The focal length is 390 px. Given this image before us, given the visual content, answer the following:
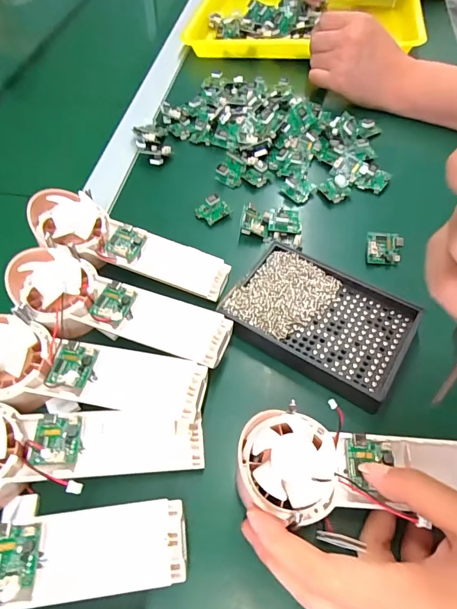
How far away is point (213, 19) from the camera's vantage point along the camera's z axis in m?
0.605

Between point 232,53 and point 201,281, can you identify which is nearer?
point 201,281

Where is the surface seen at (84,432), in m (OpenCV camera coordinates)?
(-0.097, 0.086, 0.263)

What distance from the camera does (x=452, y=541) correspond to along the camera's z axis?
7.47 inches

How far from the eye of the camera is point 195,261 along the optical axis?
0.344m

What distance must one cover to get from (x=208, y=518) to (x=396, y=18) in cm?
76.0

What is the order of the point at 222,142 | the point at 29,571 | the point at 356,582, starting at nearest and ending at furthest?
the point at 356,582
the point at 29,571
the point at 222,142

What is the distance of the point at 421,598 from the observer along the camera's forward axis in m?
0.166

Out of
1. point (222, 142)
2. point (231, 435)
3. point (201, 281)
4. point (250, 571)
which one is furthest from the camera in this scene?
point (222, 142)

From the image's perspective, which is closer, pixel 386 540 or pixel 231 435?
pixel 386 540

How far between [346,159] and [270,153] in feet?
0.269

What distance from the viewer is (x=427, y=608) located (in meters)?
0.164

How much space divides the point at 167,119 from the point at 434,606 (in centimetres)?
50.1

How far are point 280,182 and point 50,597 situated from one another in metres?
0.393

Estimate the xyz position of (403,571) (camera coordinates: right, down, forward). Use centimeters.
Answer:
(7.9, 12.1, 17.7)

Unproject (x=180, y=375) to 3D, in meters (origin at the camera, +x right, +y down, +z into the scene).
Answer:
(-0.033, 0.050, 0.273)

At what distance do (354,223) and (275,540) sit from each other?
31.1cm

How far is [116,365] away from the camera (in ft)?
0.933

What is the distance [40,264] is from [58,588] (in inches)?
8.58

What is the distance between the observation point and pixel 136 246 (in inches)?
13.55

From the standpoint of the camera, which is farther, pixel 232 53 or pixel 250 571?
pixel 232 53

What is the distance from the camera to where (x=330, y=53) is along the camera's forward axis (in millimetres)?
460

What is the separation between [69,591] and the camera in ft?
0.689
